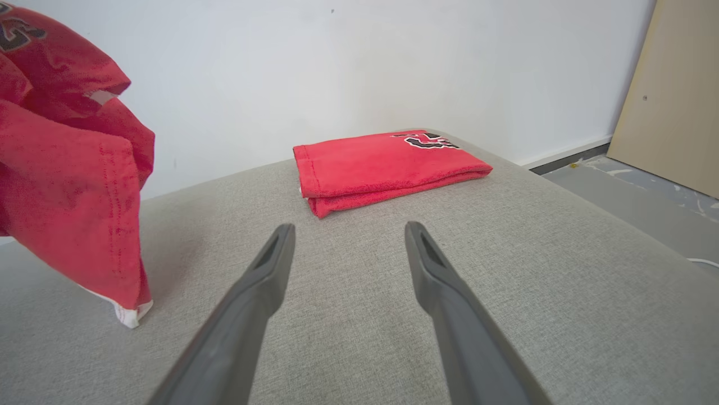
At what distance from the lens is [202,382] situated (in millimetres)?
53

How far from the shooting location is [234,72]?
51.0cm

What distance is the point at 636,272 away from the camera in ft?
0.630

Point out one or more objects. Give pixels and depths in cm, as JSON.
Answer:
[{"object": "hanging garment", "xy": [73, 185], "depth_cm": 15.9}, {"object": "folded garment", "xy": [387, 165], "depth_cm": 30.9}]

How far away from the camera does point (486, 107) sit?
0.708 meters

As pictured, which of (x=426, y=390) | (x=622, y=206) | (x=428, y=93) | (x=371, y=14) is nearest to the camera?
(x=426, y=390)

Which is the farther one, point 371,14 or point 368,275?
point 371,14

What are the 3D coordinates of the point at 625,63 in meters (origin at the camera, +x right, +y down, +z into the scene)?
(0.802, -0.480, 0.783)

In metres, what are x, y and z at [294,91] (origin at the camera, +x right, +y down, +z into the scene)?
(-0.132, -0.266, 0.556)

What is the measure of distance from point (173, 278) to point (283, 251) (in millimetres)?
203

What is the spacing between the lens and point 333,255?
0.784ft

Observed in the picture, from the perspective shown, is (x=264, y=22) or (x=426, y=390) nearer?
(x=426, y=390)

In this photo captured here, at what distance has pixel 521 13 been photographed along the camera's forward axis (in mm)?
620

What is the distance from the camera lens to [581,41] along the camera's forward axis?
700 millimetres

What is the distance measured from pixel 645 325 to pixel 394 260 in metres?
0.166

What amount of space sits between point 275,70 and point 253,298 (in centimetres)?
56.9

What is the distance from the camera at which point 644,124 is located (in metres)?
0.835

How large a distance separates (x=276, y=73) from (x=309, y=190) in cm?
38.6
